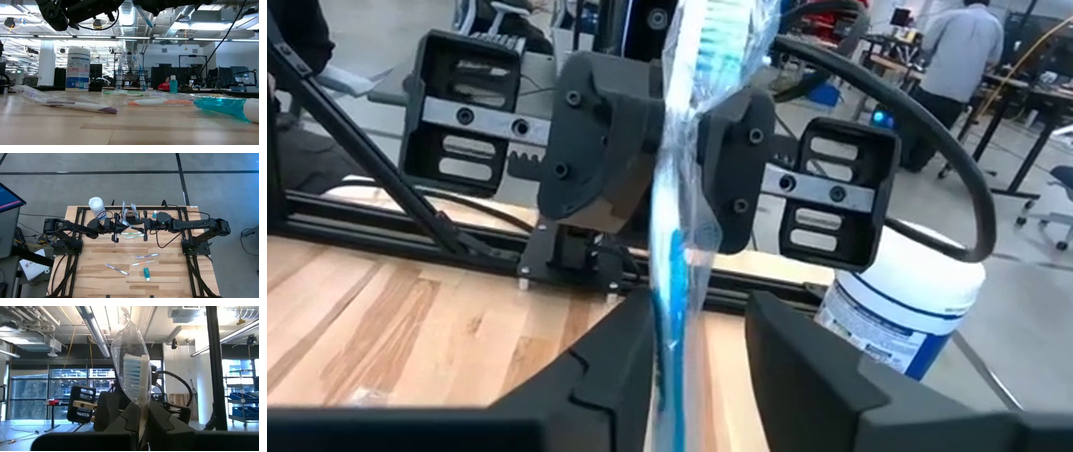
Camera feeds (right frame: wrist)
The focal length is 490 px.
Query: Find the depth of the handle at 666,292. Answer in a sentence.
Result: It's about 10.3 centimeters away.
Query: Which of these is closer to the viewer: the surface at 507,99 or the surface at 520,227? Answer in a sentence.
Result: The nearer one is the surface at 507,99.
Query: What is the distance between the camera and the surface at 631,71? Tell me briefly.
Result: Estimated at 16.3 centimeters.
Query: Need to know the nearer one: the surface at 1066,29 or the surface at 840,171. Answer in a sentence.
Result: The surface at 840,171 is nearer the lens.
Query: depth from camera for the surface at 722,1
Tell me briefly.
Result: Around 11.6 centimeters.
